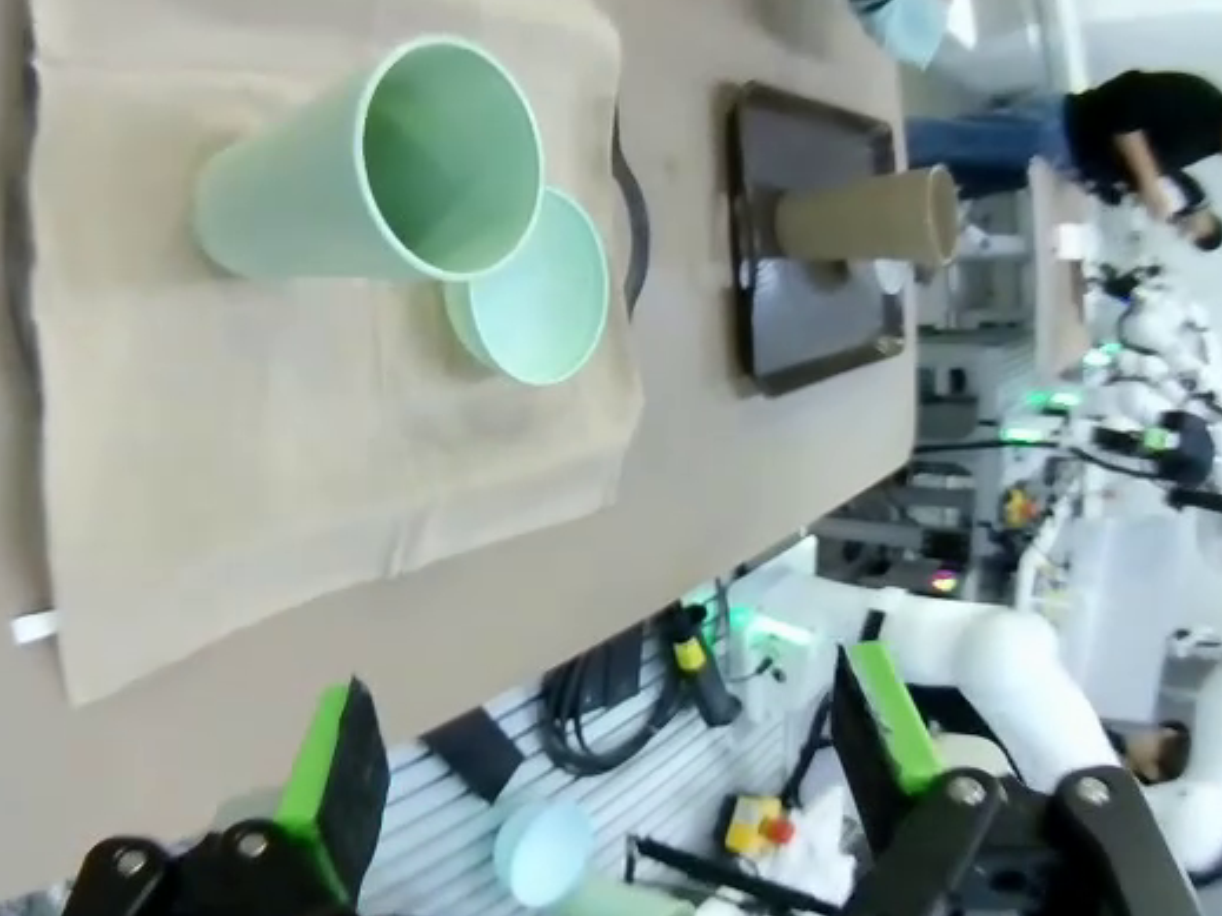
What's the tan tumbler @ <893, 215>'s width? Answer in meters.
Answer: 0.075
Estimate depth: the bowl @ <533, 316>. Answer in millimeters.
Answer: 507
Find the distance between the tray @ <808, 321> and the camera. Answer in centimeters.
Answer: 85.2
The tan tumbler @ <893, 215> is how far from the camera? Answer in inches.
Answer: 27.3
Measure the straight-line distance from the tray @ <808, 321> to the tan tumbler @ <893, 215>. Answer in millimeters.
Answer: 182
